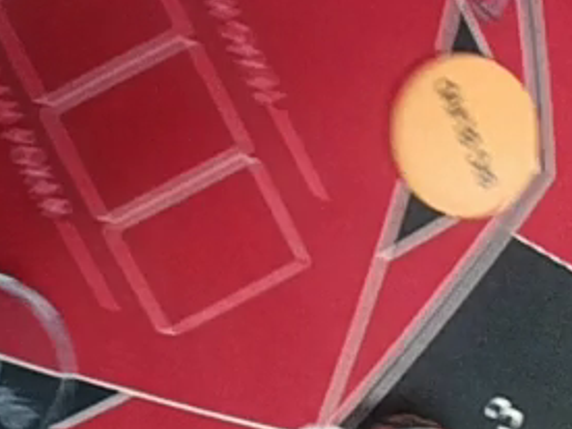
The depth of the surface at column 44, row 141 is 7.3 in.
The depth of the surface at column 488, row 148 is 8.2 in.
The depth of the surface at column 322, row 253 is 8.1 in.
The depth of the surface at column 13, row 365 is 7.3 in.
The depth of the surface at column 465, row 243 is 8.4 in.
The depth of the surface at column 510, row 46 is 8.2 in.
